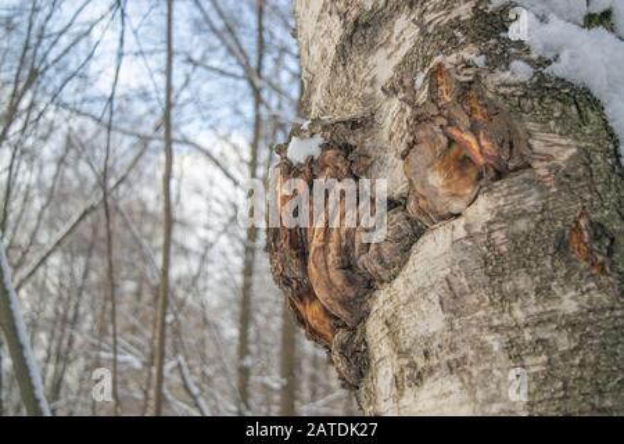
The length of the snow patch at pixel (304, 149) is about 38 mm.
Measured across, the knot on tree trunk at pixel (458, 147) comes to 100 mm.
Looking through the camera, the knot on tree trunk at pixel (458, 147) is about 822 mm away.
